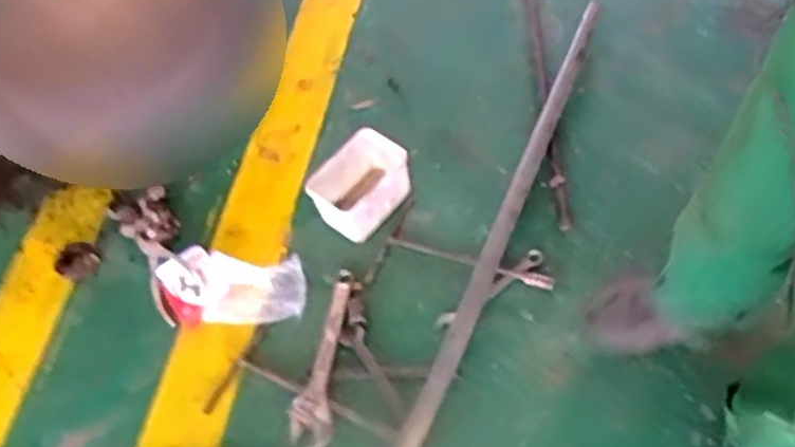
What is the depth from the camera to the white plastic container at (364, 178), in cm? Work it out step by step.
Opposite edges: (401, 146), (325, 223)
Real span across the view ≈ 18.1 cm
Span in pixels = sqrt((401 - 325)^2 + (223 - 146)^2) = 108 px
Focal length ≈ 790 px
Depth = focal length * real span / span in pixels = 790 * 18.1 / 108 = 132.4 cm
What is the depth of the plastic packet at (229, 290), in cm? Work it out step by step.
Opposite edges: (153, 289), (306, 283)
Real span across the view ≈ 24.2 cm
Span in pixels = sqrt((306 - 153)^2 + (289 - 283)^2) = 153 px
Depth = focal length * real span / span in pixels = 790 * 24.2 / 153 = 125.0 cm
